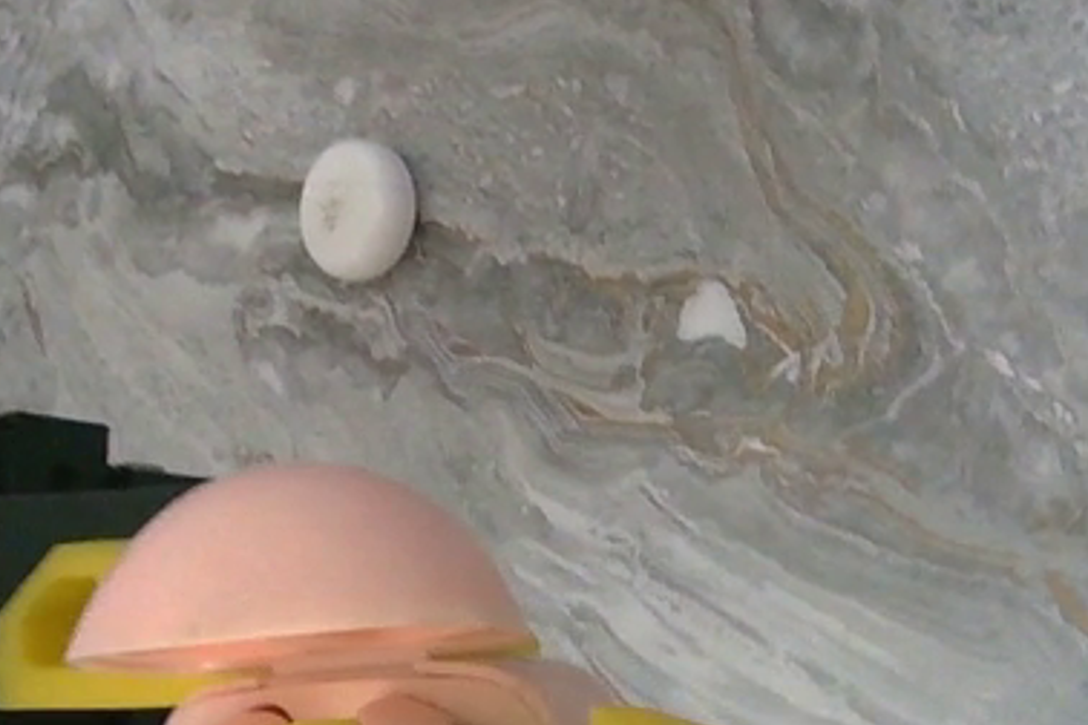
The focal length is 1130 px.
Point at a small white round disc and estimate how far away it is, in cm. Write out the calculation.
Position in the image: (355, 194)
Opposite edges: (358, 139), (358, 280)
Apparent size = 280 - 139 = 141 px
True size: about 4.8 cm
Distance from the camera = focal length * true size / apparent size = 1130 * 4.8 / 141 = 38.5 cm
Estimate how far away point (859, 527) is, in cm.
27.9
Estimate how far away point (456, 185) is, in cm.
37.9
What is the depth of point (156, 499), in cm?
13.6
